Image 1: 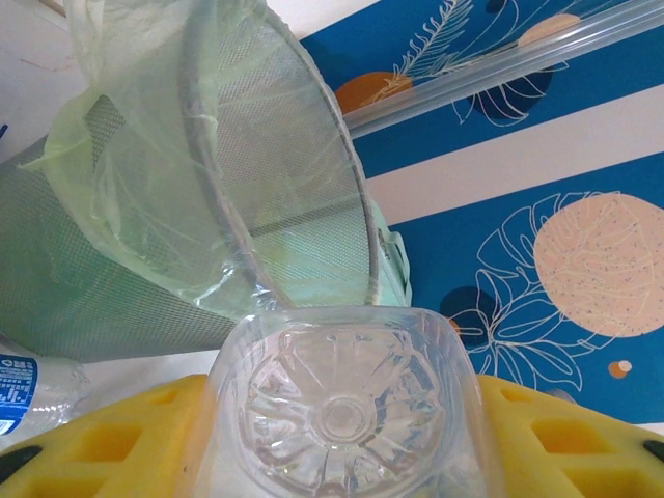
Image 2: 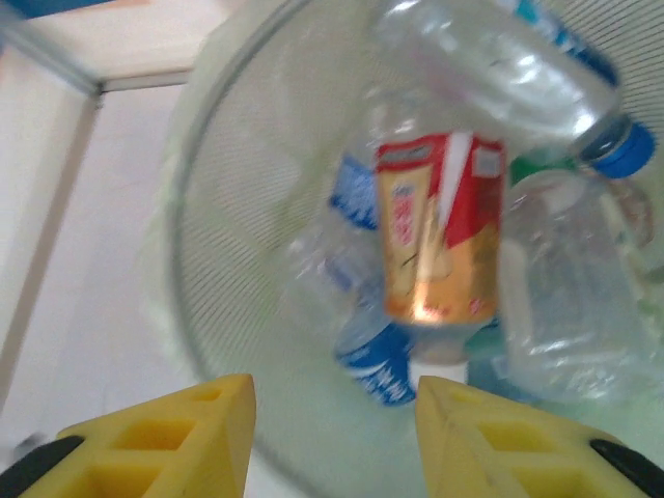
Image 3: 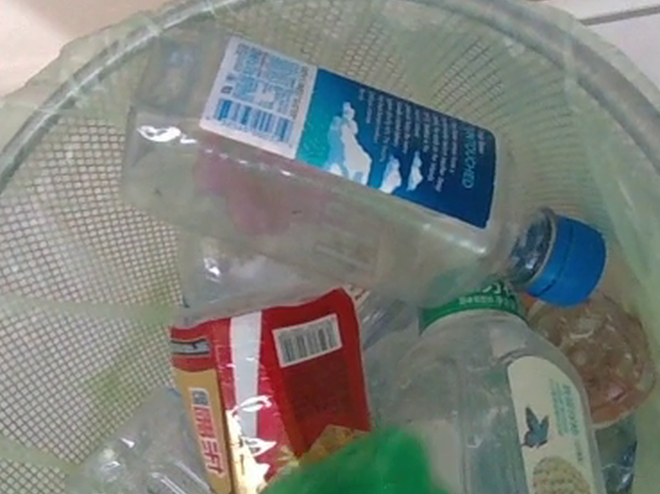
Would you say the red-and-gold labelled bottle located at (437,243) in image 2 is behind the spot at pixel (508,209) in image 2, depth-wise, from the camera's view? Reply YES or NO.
NO
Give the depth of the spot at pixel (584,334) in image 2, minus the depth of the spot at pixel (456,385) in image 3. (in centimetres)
-4.0 centimeters
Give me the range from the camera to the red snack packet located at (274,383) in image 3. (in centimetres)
20.8 centimeters
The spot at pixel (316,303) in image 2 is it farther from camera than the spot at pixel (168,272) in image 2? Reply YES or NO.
YES
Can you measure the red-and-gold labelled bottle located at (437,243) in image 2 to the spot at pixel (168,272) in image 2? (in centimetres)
12.8 centimeters
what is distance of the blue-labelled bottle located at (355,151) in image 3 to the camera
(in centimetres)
20.0 centimeters
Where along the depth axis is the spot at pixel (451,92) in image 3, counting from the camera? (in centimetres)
22.6 centimeters
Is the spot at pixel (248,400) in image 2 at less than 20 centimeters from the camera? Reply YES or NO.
YES
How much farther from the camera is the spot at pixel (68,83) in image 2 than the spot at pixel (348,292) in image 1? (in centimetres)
34.2 centimeters
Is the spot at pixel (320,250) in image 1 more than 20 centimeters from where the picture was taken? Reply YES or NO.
YES
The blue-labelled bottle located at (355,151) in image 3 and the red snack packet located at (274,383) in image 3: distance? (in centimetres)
7.2 centimeters
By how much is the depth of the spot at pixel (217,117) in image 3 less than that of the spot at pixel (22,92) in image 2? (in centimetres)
45.8 centimeters
